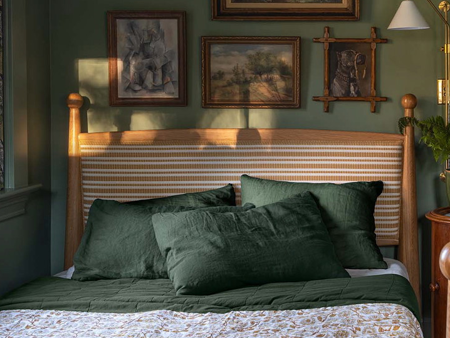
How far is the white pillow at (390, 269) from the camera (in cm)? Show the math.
Edge pixels: (345, 270), (408, 273)
Actual span ≈ 28.1 cm
Span in the image = sqrt((408 - 345)^2 + (273 - 270)^2) = 63 px
Focal length ≈ 660 px
Depth = focal length * actual span / span in the image = 660 * 28.1 / 63 = 294.4 cm
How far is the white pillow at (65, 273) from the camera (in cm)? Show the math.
Edge pixels: (54, 276), (74, 266)
Actual span ≈ 10.3 cm
Span in the image = sqrt((74 - 54)^2 + (276 - 266)^2) = 22 px
Depth = focal length * actual span / span in the image = 660 * 10.3 / 22 = 309.0 cm
